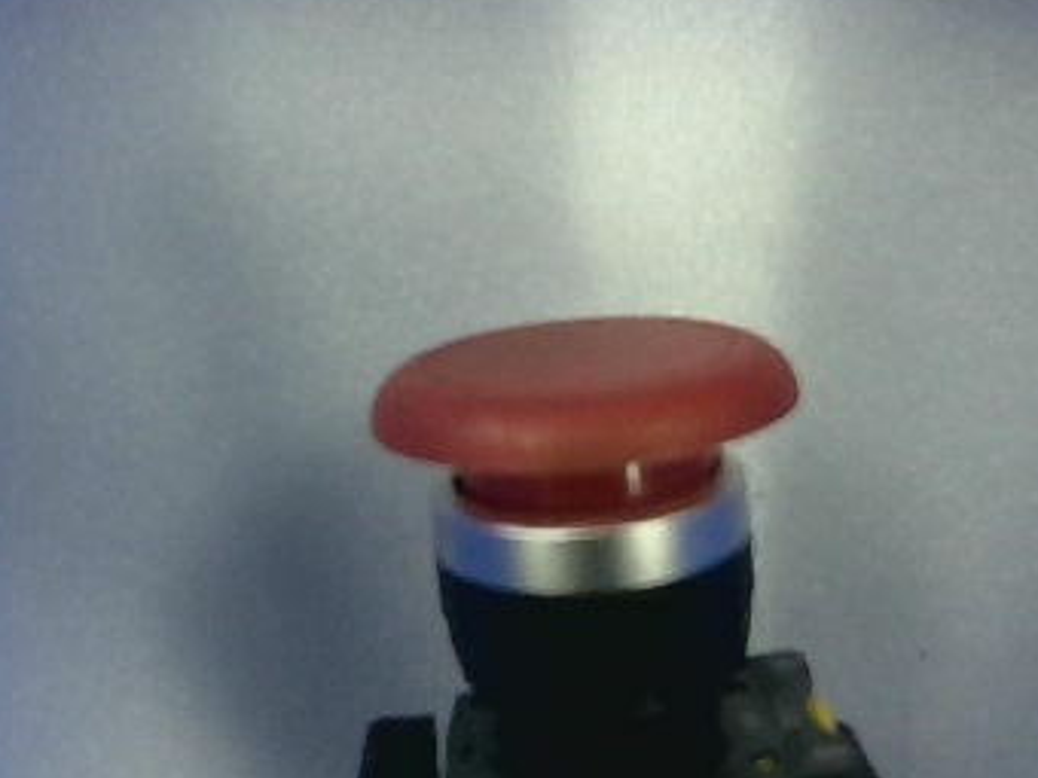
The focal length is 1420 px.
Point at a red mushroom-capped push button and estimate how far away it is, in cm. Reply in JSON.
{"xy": [557, 419], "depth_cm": 13.2}
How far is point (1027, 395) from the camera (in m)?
0.163
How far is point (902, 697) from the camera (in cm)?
16.9
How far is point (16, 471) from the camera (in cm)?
16.5
